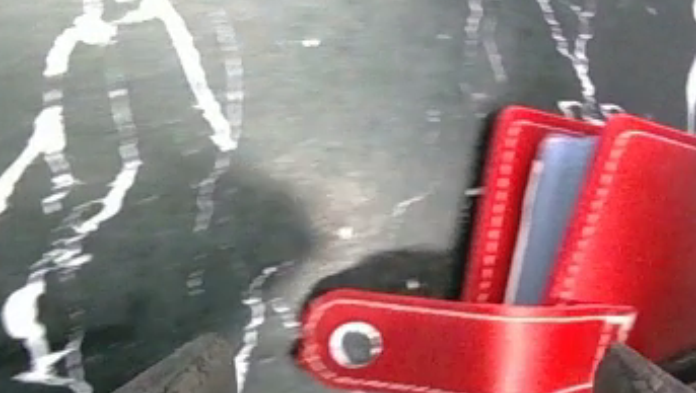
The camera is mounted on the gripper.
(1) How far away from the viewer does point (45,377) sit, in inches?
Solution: 6.5 in
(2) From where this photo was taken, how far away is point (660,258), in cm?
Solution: 19.7 cm
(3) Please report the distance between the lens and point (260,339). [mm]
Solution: 182 mm
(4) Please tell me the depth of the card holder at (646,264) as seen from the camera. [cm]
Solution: 19.4 cm
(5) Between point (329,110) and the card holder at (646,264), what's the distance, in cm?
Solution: 8.0 cm
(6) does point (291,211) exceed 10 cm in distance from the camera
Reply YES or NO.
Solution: YES
